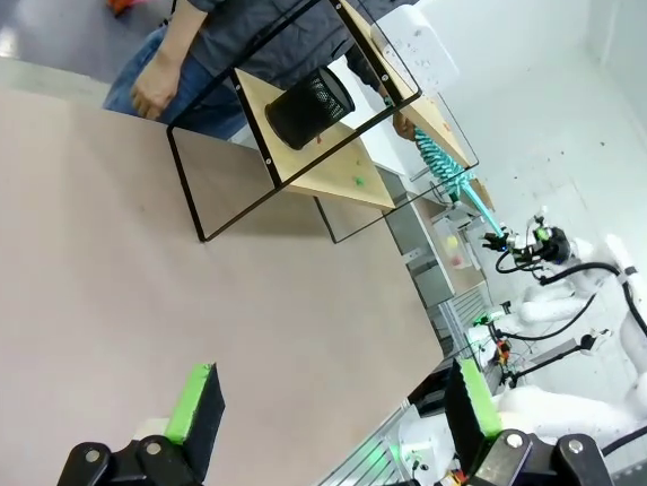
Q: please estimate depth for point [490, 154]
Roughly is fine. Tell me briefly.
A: The z-distance from the camera to point [490, 154] is 4.01 m.
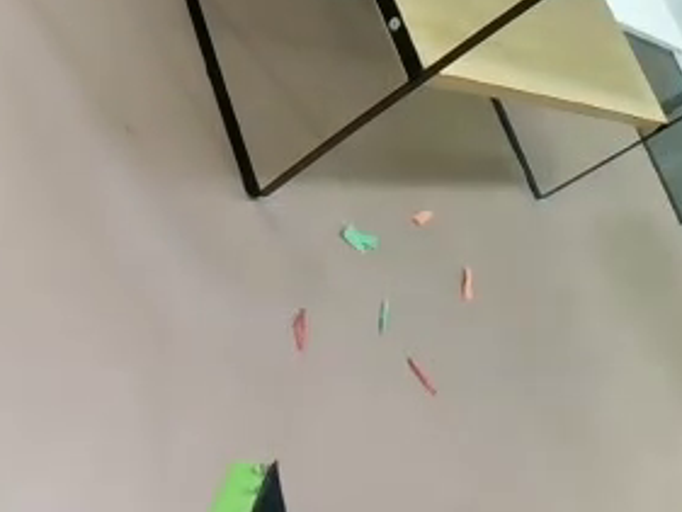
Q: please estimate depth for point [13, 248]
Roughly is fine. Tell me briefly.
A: The z-distance from the camera to point [13, 248] is 0.46 m.
